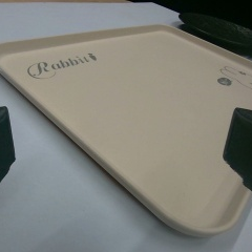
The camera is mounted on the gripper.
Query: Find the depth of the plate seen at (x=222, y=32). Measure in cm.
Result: ~54.1 centimetres
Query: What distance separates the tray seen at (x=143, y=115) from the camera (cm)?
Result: ~22.6 centimetres
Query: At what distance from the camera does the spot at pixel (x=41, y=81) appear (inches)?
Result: ~8.8 inches
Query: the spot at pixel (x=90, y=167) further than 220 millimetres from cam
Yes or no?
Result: no
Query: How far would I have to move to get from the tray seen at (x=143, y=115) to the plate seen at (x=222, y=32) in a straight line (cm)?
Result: ~42.5 centimetres
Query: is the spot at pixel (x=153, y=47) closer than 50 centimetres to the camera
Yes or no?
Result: yes
